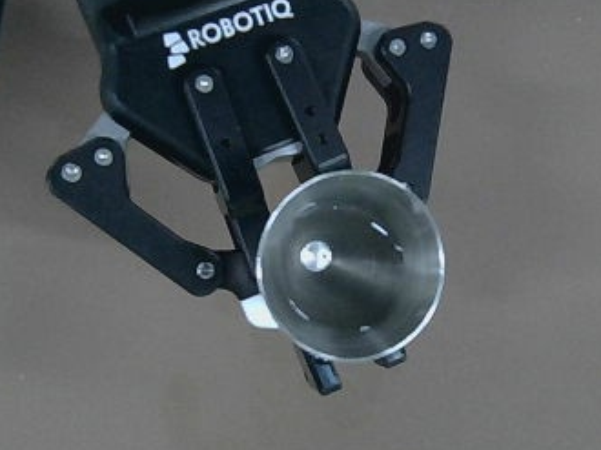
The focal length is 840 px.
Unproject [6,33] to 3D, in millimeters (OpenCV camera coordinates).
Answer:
(-159, -103, 474)

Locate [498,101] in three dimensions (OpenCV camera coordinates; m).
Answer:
(0.109, -0.068, 0.467)

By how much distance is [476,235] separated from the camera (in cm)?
44.4

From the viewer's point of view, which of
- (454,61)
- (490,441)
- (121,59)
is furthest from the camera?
(454,61)

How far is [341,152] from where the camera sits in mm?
255

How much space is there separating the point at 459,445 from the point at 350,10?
238 mm

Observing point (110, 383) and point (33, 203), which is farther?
point (33, 203)

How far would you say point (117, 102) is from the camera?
250mm

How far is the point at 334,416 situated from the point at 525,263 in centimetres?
12.9

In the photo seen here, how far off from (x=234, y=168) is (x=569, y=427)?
255 mm

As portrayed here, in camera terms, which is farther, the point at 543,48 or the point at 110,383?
the point at 543,48

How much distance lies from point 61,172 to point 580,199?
30.0cm

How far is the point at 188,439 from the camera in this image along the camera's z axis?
1.348ft

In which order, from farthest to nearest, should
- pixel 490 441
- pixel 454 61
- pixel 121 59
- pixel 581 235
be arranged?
pixel 454 61, pixel 581 235, pixel 490 441, pixel 121 59

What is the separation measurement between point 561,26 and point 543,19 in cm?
1.1

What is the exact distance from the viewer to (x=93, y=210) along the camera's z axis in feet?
0.811

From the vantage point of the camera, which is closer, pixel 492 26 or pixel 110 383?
pixel 110 383

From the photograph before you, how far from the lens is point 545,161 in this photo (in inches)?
17.98

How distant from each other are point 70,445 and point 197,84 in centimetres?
23.3

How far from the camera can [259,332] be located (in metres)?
0.426

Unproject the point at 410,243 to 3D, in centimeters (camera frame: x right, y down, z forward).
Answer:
(2.9, 0.5, 21.9)

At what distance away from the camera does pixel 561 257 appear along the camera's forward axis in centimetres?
44.1

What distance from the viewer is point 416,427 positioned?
0.414 metres
